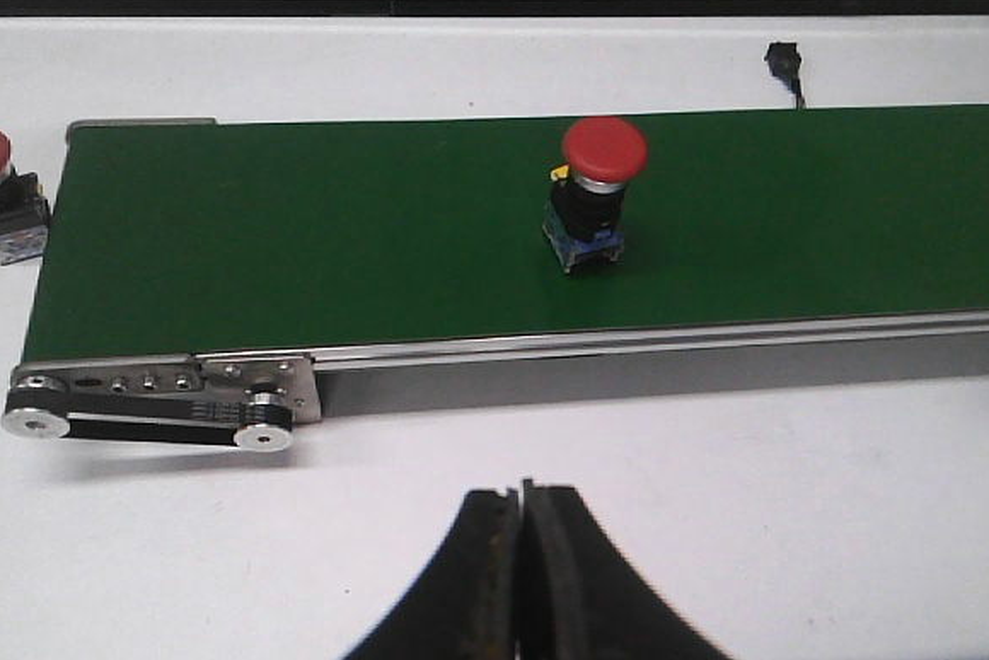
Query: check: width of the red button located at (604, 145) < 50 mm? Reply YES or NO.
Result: YES
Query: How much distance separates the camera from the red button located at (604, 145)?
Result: Somewhere near 366 mm.
